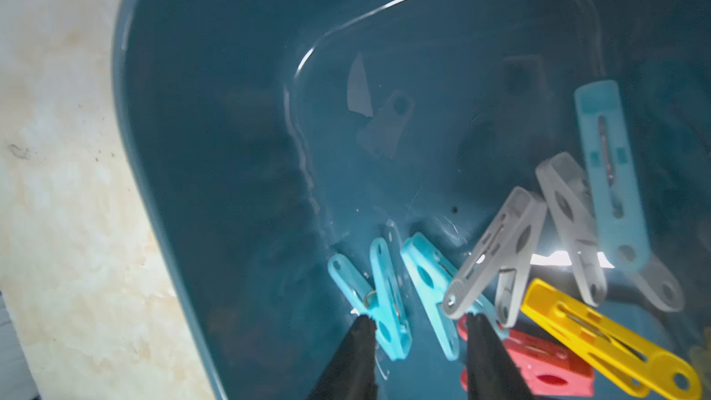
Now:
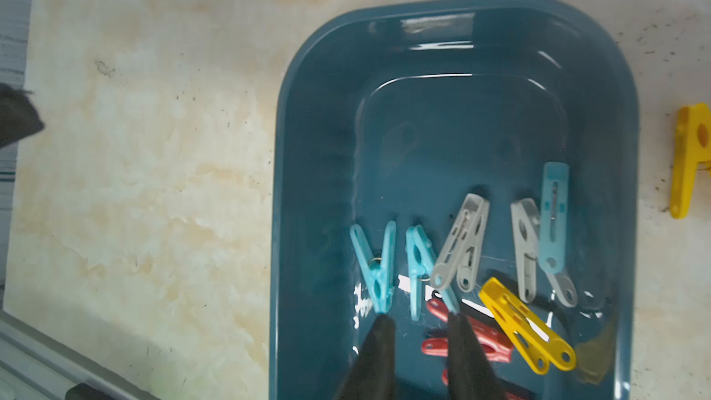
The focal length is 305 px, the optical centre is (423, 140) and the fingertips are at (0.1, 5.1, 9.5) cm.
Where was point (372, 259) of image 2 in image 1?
[368, 294]
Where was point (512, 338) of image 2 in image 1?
[587, 359]
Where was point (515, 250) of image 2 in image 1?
[560, 236]
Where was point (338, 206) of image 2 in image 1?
[307, 239]
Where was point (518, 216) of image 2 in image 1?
[552, 186]
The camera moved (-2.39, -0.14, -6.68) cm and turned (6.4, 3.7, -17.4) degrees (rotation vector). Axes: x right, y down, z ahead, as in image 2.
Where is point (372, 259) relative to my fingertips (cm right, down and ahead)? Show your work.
Match in image 1: (368, 294)
Lens distortion: small
With the camera's turn undone = (368, 294) rotated by (-6.4, -3.7, 17.4) degrees = (291, 313)
Parallax in x = 291 - 372 = -81 px
Pixels from centre = 291 - 423 = -132 px
Depth = (focal length * move right - pixels from centre * move ahead) / parallax = (305 * (-2.39) - (-132) * (-6.68)) / (-81) = (-728.95 - 881.76) / (-81) = -1610.71 / (-81) = 19.9 cm
Right of the camera ~ -3.3 cm
Down from the camera ~ 7.2 cm
From the fingertips = (right, down, depth) - fingertips = (-3.3, 7.2, 19.9) - (0.1, 5.1, 9.5) = (-3.4, 2.1, 10.4) cm
Between the fingers? no
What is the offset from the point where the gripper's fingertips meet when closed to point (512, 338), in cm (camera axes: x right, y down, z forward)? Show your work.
Match in image 1: (587, 359)
Lens distortion: small
With the camera's turn undone = (587, 359) rotated by (-6.4, -3.7, 17.4) degrees = (495, 449)
Parallax in y = 449 - 338 = 111 px
Pixels from centre = 449 - 140 = 309 px
Depth = (focal length * move down - pixels from centre * move ahead) / parallax = (305 * (-0.14) - 309 * (-6.68)) / 111 = (-42.7 - (-2064.12)) / 111 = 2021.42 / 111 = 18.2 cm
Right of the camera ~ 5.3 cm
Down from the camera ~ 11.0 cm
From the fingertips = (right, down, depth) - fingertips = (5.3, 11.0, 18.2) - (0.1, 5.1, 9.5) = (5.2, 5.9, 8.7) cm
Between the fingers? no
